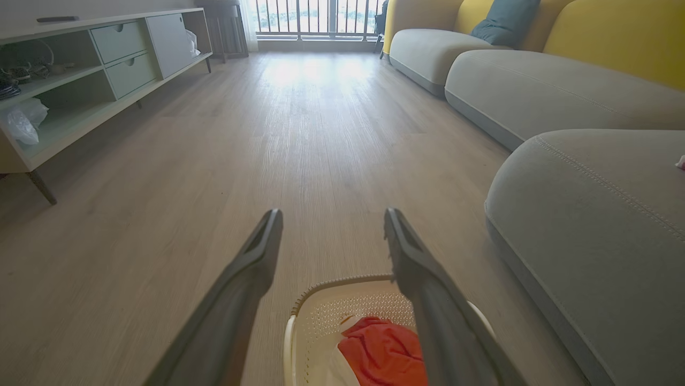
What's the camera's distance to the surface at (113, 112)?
about 105 centimeters
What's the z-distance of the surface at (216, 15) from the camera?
about 254 centimeters
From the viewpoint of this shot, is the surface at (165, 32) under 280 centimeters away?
yes
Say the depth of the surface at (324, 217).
about 81 centimeters
